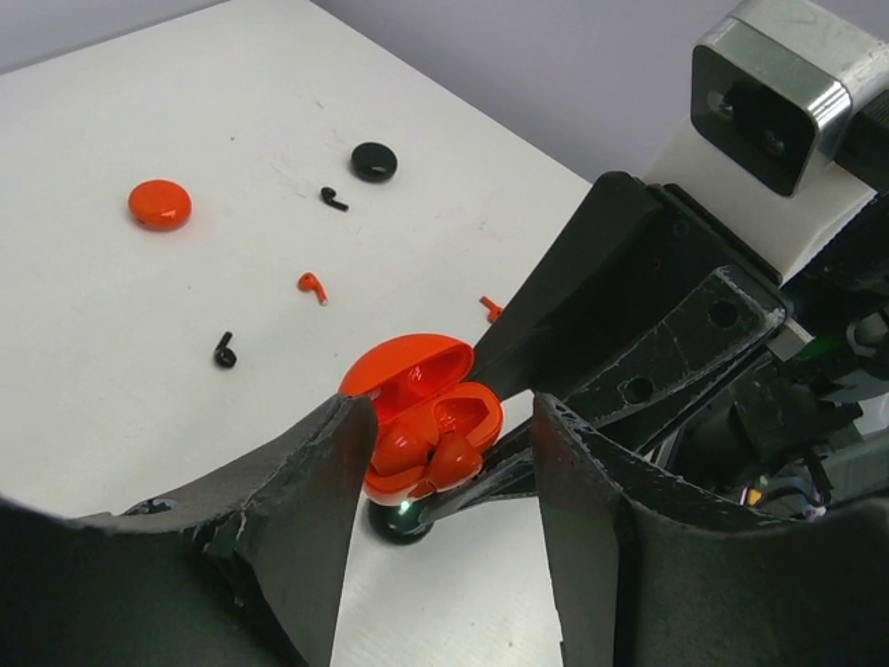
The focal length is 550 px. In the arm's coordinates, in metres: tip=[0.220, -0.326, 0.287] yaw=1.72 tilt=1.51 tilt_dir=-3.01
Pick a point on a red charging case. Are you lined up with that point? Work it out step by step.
Red charging case: at (439, 420)
Spot straight below the gripper: (429, 432)
Error right in the image ≈ 0.004 m
Error up in the image ≈ 0.004 m
Image right, in the arm's axes = (cos(yaw), sin(yaw)) = (cos(1.72), sin(1.72)) = (-0.149, 0.989)
Image up, in the arm's axes = (-sin(yaw), cos(yaw)) = (-0.989, -0.149)
Move = error right * image right + error up * image up = 0.004 * (-0.149, 0.989) + 0.004 * (-0.989, -0.149) = (-0.005, 0.003) m
New position = tip + move = (0.220, -0.326) + (-0.005, 0.003) = (0.215, -0.323) m
Length of the move = sqrt((-0.005)^2 + 0.003^2) = 0.006 m
Lined up (within 0.02 m)? 0.006 < 0.02, so yes
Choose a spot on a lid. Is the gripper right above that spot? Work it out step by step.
Lid: at (411, 367)
Spot straight below the gripper: (429, 432)
Error right in the image ≈ -0.008 m
Error up in the image ≈ 0.013 m
Image right, in the arm's axes = (cos(yaw), sin(yaw)) = (cos(1.72), sin(1.72)) = (-0.149, 0.989)
Image up, in the arm's axes = (-sin(yaw), cos(yaw)) = (-0.989, -0.149)
Move = error right * image right + error up * image up = -0.008 * (-0.149, 0.989) + 0.013 * (-0.989, -0.149) = (-0.012, -0.010) m
New position = tip + move = (0.220, -0.326) + (-0.012, -0.010) = (0.208, -0.336) m
Length of the move = sqrt((-0.012)^2 + (-0.010)^2) = 0.016 m
Lined up (within 0.02 m)? 0.016 < 0.02, so yes
